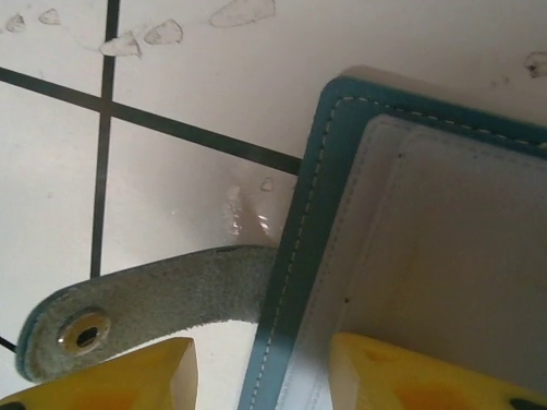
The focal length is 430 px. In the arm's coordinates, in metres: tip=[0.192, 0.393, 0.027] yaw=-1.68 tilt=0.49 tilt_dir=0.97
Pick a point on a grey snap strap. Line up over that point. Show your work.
Grey snap strap: pixel (124, 316)
Where the gripper would land: (280, 335)
Offset right in the image ≈ -0.024 m
Offset up in the image ≈ 0.014 m
Image right, in the arm's axes = (cos(yaw), sin(yaw)) = (cos(-1.68), sin(-1.68)) = (-0.109, -0.994)
Image up, in the arm's axes = (-sin(yaw), cos(yaw)) = (0.994, -0.109)
Move = offset right × image right + offset up × image up = -0.024 × (-0.109, -0.994) + 0.014 × (0.994, -0.109) = (0.017, 0.022) m
New position = tip + move = (0.192, 0.393) + (0.017, 0.022) = (0.209, 0.415) m
Distance to move = √(0.017² + 0.022²) = 0.028 m
Lined up already (within 0.02 m)? 0.028 ≥ 0.02, so no
